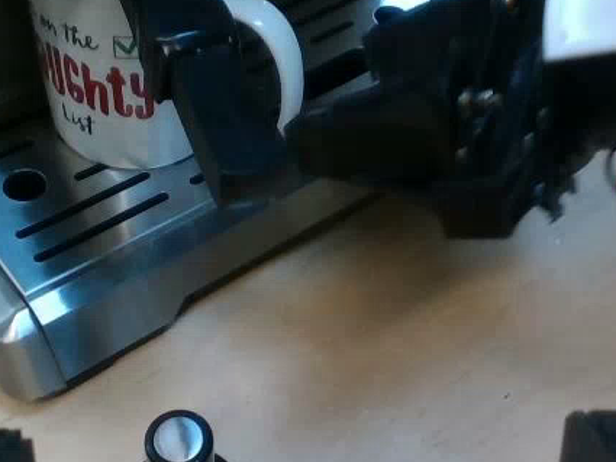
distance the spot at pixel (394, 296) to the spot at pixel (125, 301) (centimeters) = 13.8
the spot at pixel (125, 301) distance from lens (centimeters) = 36.8
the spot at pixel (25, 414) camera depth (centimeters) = 37.6
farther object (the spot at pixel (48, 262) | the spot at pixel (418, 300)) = spot at pixel (418, 300)
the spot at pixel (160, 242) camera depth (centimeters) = 37.6
